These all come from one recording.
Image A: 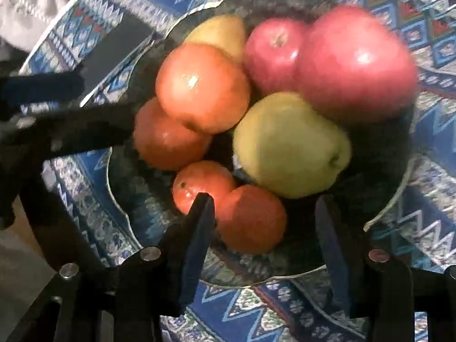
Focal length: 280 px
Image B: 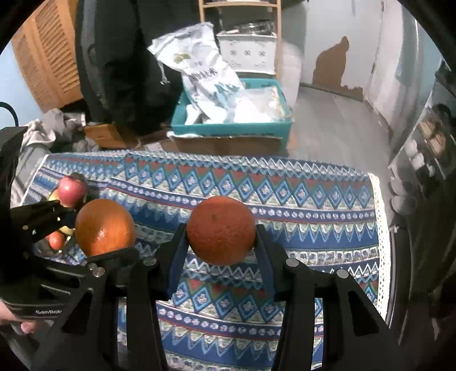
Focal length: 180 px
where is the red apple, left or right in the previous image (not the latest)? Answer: right
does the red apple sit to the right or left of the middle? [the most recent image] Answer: left
